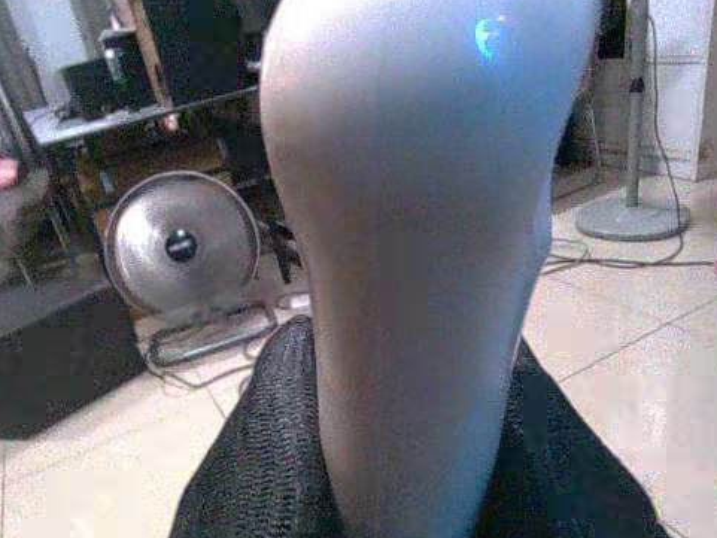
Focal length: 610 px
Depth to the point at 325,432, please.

It's about 2.4 inches away.

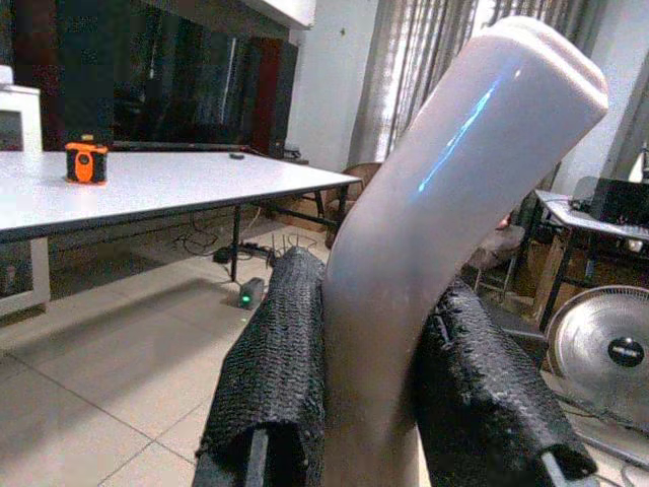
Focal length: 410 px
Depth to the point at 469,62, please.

It's about 2.9 inches away.

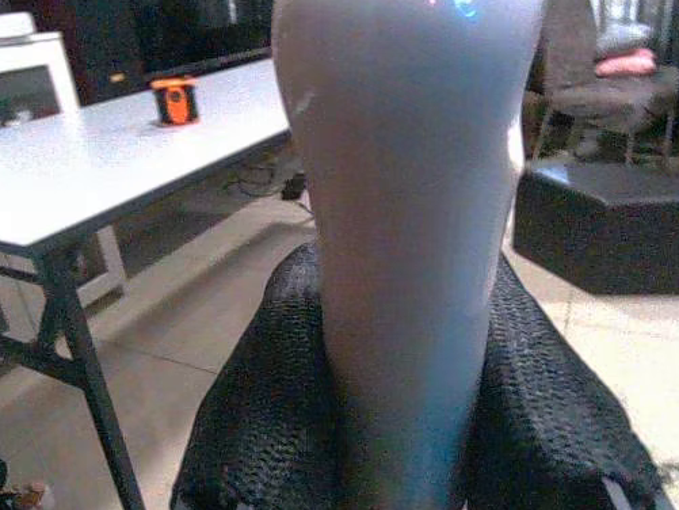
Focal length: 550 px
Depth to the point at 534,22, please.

It's about 2.5 inches away.

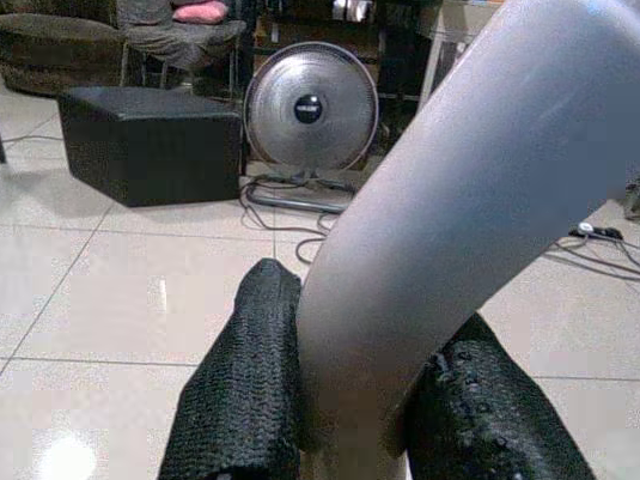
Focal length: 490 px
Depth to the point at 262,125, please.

It's about 57.6 inches away.

